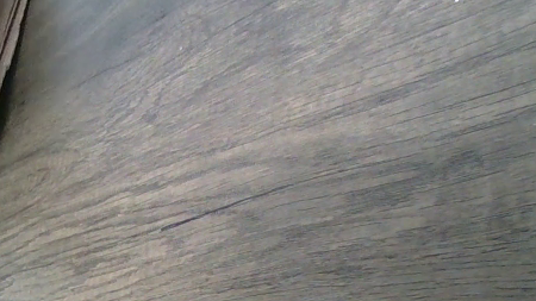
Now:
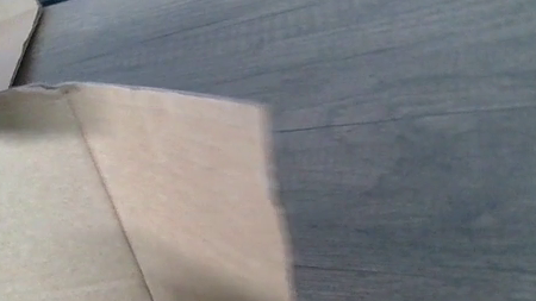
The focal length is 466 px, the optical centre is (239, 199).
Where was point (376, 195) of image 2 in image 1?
out of view
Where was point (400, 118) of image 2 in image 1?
out of view
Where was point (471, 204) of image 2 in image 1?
out of view
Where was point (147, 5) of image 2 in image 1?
out of view
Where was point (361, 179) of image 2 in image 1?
out of view
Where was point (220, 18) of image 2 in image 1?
out of view
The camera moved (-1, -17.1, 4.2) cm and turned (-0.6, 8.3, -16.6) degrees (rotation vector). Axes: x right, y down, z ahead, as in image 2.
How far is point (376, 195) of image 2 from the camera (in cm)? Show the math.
Same point in image 1: out of view, so can't triangulate
Estimated depth ≈ 22.6 cm
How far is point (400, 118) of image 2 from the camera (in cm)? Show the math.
Same point in image 1: out of view, so can't triangulate
Estimated depth ≈ 24.1 cm
